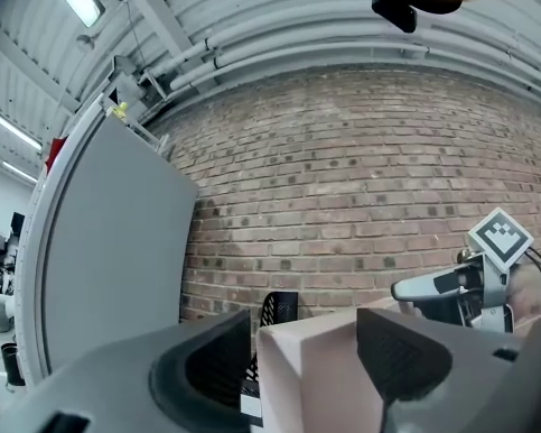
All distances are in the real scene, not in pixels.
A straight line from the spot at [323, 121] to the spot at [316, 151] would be 20.4 centimetres long.
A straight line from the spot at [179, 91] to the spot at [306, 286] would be 174.2 centimetres long.
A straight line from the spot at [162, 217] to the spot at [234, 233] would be 28.7 centimetres long.
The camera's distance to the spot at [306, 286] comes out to 53.5 centimetres.
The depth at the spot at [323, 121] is 76.6 centimetres.
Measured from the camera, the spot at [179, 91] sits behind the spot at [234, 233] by 52.1 centimetres.
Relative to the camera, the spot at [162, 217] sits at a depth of 60.7 centimetres.
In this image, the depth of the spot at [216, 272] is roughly 68.4 centimetres.
